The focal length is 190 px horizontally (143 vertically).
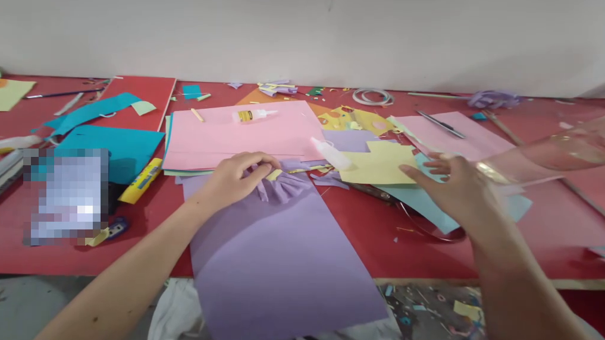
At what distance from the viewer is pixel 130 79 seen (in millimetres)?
354

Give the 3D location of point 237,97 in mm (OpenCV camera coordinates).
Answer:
(-160, -243, 421)

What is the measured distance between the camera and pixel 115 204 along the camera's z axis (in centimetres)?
23.4

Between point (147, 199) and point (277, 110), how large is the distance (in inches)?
13.72

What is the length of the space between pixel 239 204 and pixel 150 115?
12.62 inches

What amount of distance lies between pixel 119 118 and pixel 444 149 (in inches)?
26.99

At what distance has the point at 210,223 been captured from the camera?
0.264 m

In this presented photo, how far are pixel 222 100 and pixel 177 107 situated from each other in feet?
0.359

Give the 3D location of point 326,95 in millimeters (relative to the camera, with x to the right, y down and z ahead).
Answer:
(61, -267, 502)

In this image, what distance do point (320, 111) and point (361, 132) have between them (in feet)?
0.366

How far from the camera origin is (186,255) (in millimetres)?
234

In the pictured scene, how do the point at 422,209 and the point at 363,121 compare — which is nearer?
the point at 422,209

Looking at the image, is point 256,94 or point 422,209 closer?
point 422,209

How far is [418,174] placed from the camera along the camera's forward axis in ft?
1.120

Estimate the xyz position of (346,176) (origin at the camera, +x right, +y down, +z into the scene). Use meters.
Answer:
(0.069, 0.012, 0.350)

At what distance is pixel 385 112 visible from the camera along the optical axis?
1.686 ft

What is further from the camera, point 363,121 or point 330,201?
point 363,121

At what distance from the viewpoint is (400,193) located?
1.185 ft

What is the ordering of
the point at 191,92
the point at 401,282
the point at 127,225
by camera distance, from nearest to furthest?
the point at 127,225 < the point at 401,282 < the point at 191,92

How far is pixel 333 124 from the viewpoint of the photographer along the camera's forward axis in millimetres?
440

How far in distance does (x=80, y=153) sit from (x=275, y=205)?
0.317m

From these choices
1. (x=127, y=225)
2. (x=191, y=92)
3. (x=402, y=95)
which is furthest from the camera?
(x=402, y=95)

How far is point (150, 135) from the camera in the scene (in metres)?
0.303
